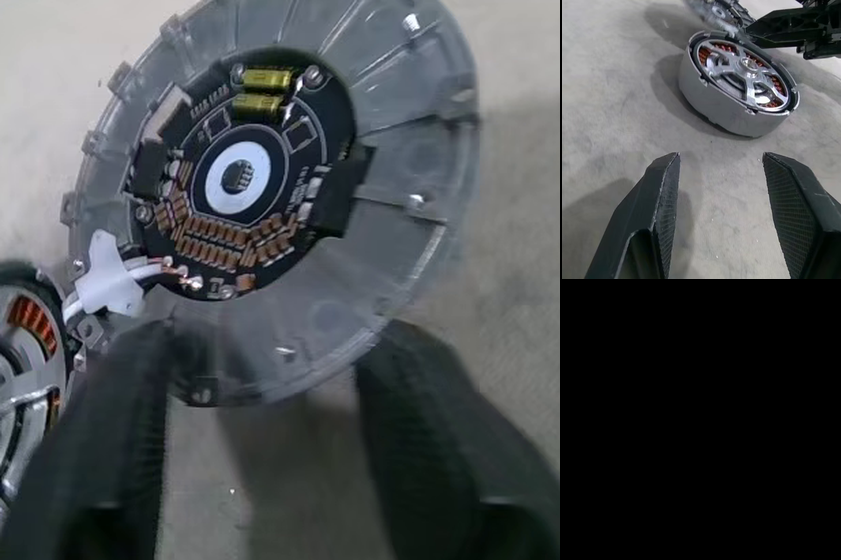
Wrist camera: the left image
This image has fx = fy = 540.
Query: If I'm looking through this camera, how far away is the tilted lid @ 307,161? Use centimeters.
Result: 10.5 centimetres
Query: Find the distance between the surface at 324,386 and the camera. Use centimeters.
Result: 11.3 centimetres
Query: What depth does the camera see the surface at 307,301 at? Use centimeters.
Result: 9.3 centimetres
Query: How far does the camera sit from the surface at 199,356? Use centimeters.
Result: 9.7 centimetres
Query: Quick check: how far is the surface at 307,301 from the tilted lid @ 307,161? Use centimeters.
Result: 2.9 centimetres
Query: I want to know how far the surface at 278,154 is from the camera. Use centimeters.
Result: 11.0 centimetres
